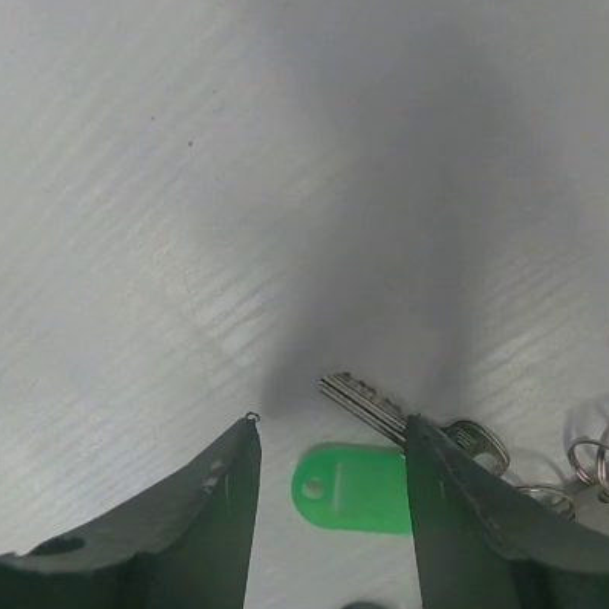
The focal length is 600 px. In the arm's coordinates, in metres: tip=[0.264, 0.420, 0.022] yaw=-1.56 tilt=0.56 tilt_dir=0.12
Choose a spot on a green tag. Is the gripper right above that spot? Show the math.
Green tag: at (346, 488)
Going straight down, the gripper lands at: (333, 421)
Gap right in the image ≈ 0.003 m
Gap up in the image ≈ -0.018 m
Image right, in the arm's axes = (cos(yaw), sin(yaw)) = (cos(-1.56), sin(-1.56)) = (0.011, -1.000)
Image up, in the arm's axes = (-sin(yaw), cos(yaw)) = (1.000, 0.011)
Move = gap right · image right + gap up · image up = 0.003 · (0.011, -1.000) + (-0.018) · (1.000, 0.011) = (-0.018, -0.003) m
Target = tip + move = (0.264, 0.420) + (-0.018, -0.003) = (0.246, 0.417) m
Distance to move = √((-0.018)² + (-0.003)²) = 0.018 m
Lined up (within 0.02 m)? 0.018 < 0.02, so yes
